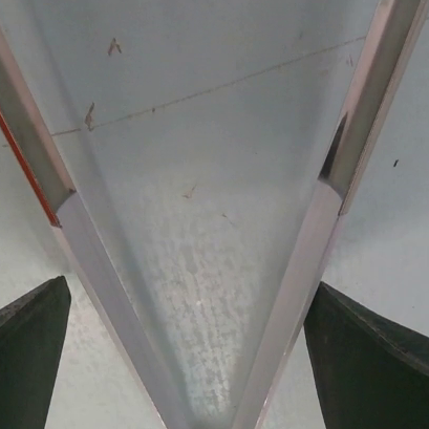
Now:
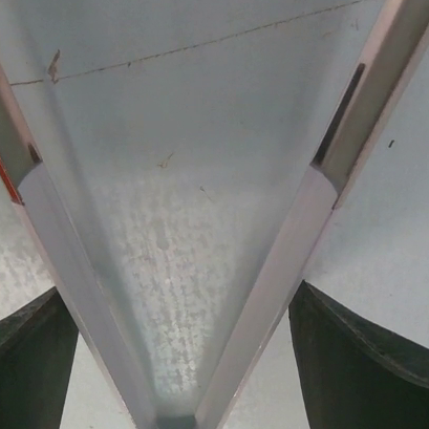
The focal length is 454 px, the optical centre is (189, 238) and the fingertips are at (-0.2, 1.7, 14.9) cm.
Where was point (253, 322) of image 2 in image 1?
[276, 334]
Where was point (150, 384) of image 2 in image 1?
[187, 405]
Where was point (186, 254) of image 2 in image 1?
[213, 276]
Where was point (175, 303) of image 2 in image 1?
[206, 324]
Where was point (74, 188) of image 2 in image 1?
[110, 221]
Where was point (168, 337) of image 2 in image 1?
[202, 357]
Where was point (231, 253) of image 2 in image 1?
[255, 274]
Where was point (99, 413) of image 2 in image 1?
out of view
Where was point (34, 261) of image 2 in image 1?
[76, 290]
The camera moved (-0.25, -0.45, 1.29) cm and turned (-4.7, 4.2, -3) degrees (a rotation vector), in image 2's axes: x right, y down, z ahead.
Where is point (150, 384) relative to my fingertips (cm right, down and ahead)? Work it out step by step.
Match in image 1: (187, 405)
Lens distortion: small
Corrected for the turn = (187, 405) rotated by (4.7, -4.2, 3) degrees = (147, 363)
Parallax in y = 363 - 384 = -21 px
Pixels from centre = 363 - 238 = 125 px
Depth = (focal length × move down - pixels from centre × move ahead) / parallax = (454 × (-0.45) - 125 × 1.29) / (-21) = (-204.3 - 161.25) / (-21) = -365.55 / (-21) = 17.4 cm
Right of the camera = (x - centre x) × depth / focal length = (150 - 189) × 17.4 / 454 = -1.5 cm
Down from the camera = (y - centre y) × depth / focal length = (384 - 238) × 17.4 / 454 = 5.6 cm
From the fingertips = (right, down, depth) - fingertips = (-1.5, 5.6, 17.4) - (-0.2, 1.7, 14.9) = (-1.3, 3.9, 2.5) cm
Between the fingers? no
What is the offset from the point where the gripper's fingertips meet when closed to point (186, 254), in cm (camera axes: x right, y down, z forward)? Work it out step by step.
Match in image 1: (213, 276)
Lens distortion: small
Corrected for the turn = (213, 276) rotated by (4.7, -4.2, 3) degrees = (179, 239)
Parallax in y = 239 - 254 = -15 px
Pixels from centre = 239 - 238 = 1 px
Depth = (focal length × move down - pixels from centre × move ahead) / parallax = (454 × (-0.45) - 1 × 1.29) / (-15) = (-204.3 - 1.29) / (-15) = -205.59 / (-15) = 13.7 cm
Right of the camera = (x - centre x) × depth / focal length = (186 - 189) × 13.7 / 454 = -0.1 cm
Down from the camera = (y - centre y) × depth / focal length = (254 - 238) × 13.7 / 454 = 0.5 cm
From the fingertips = (right, down, depth) - fingertips = (-0.1, 0.5, 13.7) - (-0.2, 1.7, 14.9) = (0.1, -1.2, -1.2) cm
Between the fingers? maybe
